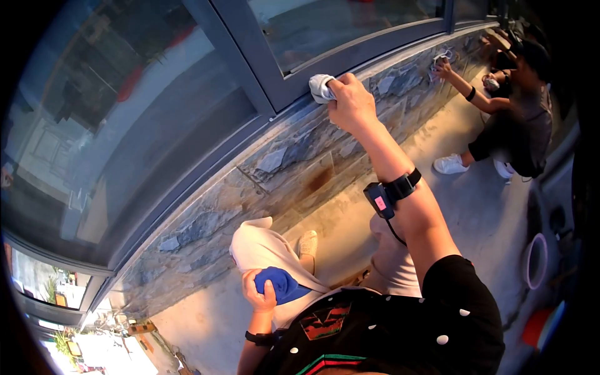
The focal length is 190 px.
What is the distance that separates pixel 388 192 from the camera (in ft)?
1.019

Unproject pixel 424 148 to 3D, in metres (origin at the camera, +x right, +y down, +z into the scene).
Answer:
(0.729, -0.230, 0.879)

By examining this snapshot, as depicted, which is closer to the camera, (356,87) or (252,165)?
(356,87)

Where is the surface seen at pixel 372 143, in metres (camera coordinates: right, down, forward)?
(0.133, -0.077, 0.300)

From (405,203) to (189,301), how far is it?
1.293 m

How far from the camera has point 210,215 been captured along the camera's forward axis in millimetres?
488

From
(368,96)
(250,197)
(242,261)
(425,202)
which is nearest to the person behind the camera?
(425,202)

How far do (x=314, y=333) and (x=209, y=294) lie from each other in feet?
3.085

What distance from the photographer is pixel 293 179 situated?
0.591 metres

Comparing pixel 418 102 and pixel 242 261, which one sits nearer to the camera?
pixel 242 261

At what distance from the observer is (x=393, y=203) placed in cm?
31.0

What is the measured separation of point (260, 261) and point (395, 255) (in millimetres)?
329

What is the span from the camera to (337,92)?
0.306 m

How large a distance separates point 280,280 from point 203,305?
0.847 meters

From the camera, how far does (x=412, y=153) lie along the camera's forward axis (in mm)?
888

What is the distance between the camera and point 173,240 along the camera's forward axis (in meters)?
0.472

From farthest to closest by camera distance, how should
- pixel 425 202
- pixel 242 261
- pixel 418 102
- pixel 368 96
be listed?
1. pixel 418 102
2. pixel 242 261
3. pixel 368 96
4. pixel 425 202

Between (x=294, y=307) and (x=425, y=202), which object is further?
(x=294, y=307)

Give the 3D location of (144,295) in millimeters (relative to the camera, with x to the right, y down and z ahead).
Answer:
(-740, 526, 626)

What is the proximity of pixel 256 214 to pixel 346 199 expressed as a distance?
46.8 cm

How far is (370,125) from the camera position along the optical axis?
29.8 centimetres

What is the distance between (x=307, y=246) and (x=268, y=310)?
434 millimetres

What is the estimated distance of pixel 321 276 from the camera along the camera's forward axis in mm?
850
